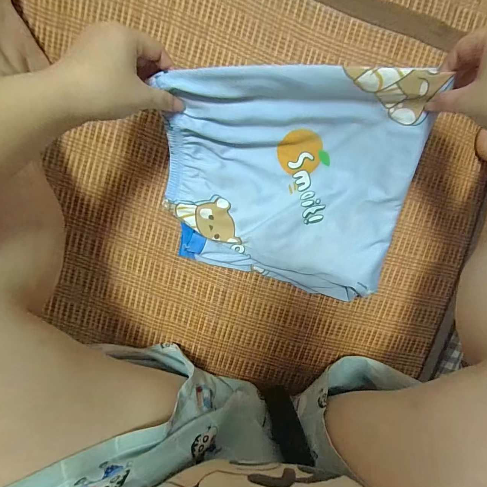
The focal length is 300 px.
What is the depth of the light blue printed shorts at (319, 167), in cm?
33.3
